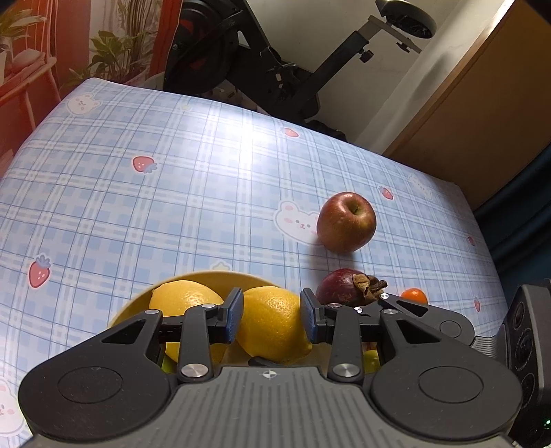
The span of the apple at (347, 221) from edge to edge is 6 cm.
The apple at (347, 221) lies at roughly 24 cm from the camera.
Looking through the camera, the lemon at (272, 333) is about 14 cm away.
